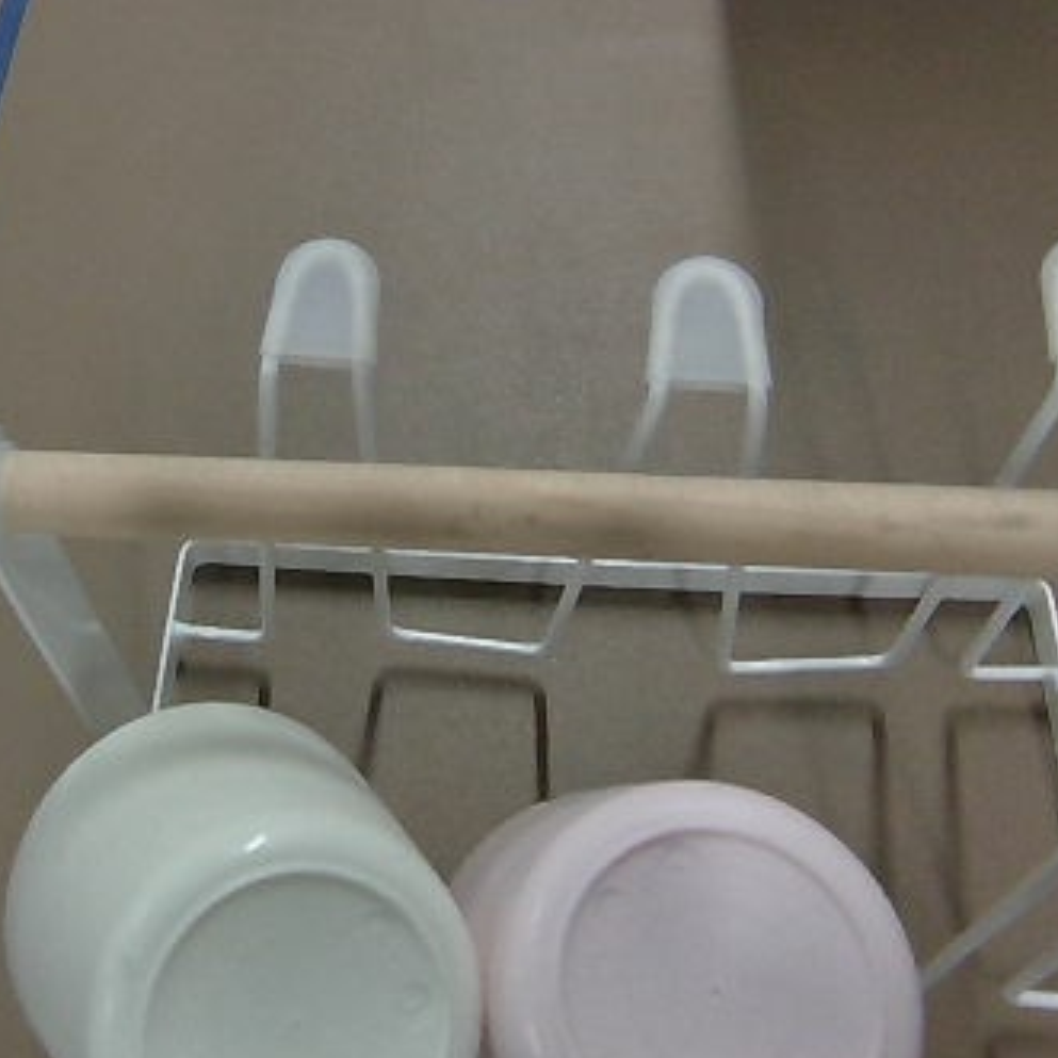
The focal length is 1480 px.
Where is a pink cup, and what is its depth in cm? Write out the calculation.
Pixel: (679, 986)
Edges: (481, 976), (918, 976)
Span in pixels = 918 - 481 = 437 px
Actual span: about 6.0 cm
Distance = focal length * actual span / span in pixels = 1480 * 6.0 / 437 = 20.3 cm
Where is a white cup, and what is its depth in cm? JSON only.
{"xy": [247, 986], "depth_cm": 20.3}
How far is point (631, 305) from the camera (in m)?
0.450
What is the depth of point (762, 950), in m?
0.204
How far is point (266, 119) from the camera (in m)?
0.499
